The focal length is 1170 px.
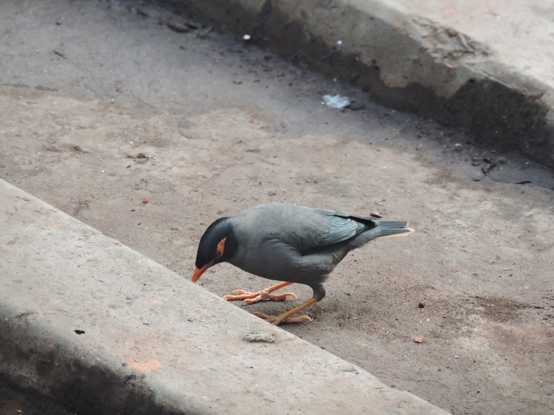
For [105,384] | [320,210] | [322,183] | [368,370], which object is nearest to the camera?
[105,384]

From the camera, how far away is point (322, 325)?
7.39m

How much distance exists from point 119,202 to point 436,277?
2.60 metres

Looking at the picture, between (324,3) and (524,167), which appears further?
(324,3)

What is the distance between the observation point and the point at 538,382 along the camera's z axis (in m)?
6.43

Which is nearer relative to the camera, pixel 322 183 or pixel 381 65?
pixel 322 183

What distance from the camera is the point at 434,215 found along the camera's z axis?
973 centimetres

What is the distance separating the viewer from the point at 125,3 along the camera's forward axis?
15.4 meters

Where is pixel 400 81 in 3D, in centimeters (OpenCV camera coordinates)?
(129, -131, 1223)

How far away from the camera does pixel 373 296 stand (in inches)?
311

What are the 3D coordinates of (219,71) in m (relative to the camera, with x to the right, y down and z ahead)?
(-0.66, -1.58, 13.52)

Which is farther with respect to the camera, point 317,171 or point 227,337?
point 317,171

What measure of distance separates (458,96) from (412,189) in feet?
5.41

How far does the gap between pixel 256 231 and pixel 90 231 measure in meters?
1.01

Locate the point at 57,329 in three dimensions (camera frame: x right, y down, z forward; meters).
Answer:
(-0.99, 0.55, 5.27)

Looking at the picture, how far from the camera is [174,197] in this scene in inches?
374

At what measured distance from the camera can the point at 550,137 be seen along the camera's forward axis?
34.3 feet

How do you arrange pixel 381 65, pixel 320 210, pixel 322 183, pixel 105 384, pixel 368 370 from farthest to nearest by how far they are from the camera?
1. pixel 381 65
2. pixel 322 183
3. pixel 320 210
4. pixel 368 370
5. pixel 105 384

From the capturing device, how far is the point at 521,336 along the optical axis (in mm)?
7246

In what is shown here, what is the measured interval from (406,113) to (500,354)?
5763mm

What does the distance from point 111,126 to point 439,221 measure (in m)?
3.40

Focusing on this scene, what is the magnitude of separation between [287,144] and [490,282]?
3.56 metres

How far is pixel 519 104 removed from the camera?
35.1 feet
